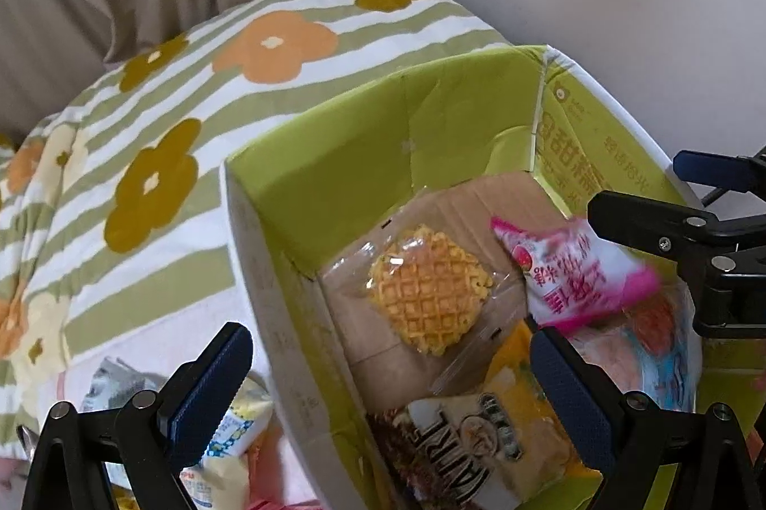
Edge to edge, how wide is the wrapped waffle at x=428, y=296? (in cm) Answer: I'd say 8.3 cm.
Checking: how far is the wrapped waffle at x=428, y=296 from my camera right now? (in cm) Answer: Around 23.4 cm.
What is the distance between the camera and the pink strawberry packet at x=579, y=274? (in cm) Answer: It's 19.6 cm away.
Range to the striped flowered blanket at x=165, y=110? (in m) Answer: The depth is 0.626 m.
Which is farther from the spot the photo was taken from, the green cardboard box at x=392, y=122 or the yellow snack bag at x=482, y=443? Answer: The more distant is the green cardboard box.
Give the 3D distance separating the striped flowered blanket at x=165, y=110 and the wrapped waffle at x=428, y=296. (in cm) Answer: About 73.3 cm.
